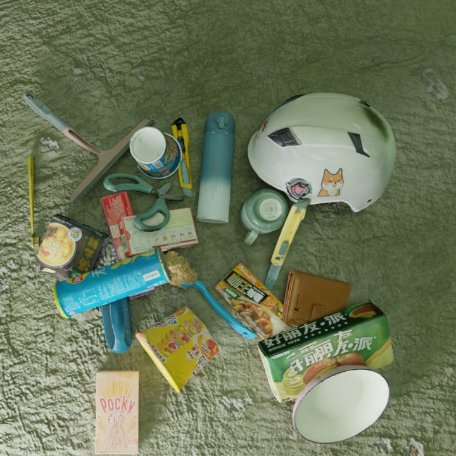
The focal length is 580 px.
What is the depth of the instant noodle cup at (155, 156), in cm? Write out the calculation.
Edges: (129, 150), (182, 150)
True size across the line of sight ≈ 10.3 cm
Size in the image = 182 - 129 = 53 px
Depth = focal length × true size / size in the image = 580 × 10.3 / 53 = 112.7 cm
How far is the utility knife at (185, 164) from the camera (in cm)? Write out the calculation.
Edges: (178, 118), (189, 197)
True size across the line of sight ≈ 16.4 cm
Size in the image = √((189 - 178)² + (197 - 118)²) = 80 px
Depth = focal length × true size / size in the image = 580 × 16.4 / 80 = 118.9 cm
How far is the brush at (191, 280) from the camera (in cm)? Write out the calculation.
Edges: (166, 252), (249, 339)
True size across the line of sight ≈ 23.6 cm
Size in the image = √((249 - 166)² + (339 - 252)²) = 120 px
Depth = focal length × true size / size in the image = 580 × 23.6 / 120 = 114.1 cm
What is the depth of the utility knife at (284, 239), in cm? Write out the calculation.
Edges: (304, 198), (265, 286)
True size across the line of sight ≈ 18.4 cm
Size in the image = √((304 - 265)² + (286 - 198)²) = 96 px
Depth = focal length × true size / size in the image = 580 × 18.4 / 96 = 111.2 cm
